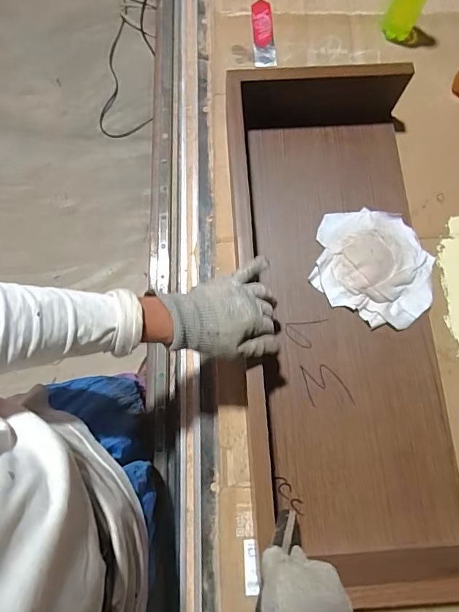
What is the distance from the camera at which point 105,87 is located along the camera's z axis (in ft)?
4.89

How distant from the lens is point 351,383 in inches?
23.55

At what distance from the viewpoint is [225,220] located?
67.3 centimetres

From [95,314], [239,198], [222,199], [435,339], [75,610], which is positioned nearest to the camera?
[75,610]

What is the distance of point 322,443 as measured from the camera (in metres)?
0.58

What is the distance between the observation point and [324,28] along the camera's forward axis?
2.408ft

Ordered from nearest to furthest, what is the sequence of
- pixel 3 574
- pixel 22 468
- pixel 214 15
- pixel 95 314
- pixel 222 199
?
1. pixel 3 574
2. pixel 22 468
3. pixel 95 314
4. pixel 222 199
5. pixel 214 15

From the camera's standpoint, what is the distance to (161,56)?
900 mm

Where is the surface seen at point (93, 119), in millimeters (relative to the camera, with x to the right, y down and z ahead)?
(-506, -694, 1473)

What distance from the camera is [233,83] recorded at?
23.59 inches

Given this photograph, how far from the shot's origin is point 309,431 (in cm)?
58.8

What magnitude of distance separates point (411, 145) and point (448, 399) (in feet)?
1.40

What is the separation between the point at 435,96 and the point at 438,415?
0.55 meters

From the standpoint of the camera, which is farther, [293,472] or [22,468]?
[293,472]

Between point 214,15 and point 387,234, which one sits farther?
point 214,15

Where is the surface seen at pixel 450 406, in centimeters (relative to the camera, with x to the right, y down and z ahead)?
(32.1, 14.4, 60.5)

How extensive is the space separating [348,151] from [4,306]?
57.4 cm

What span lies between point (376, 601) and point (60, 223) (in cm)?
132.7

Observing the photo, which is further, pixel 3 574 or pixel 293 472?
pixel 293 472

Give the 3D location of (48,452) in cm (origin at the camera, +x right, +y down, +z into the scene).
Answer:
(-16.4, 13.2, 37.8)

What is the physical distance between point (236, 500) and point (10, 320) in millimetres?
409

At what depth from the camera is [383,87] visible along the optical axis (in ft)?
2.03

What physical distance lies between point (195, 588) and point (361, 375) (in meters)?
0.38
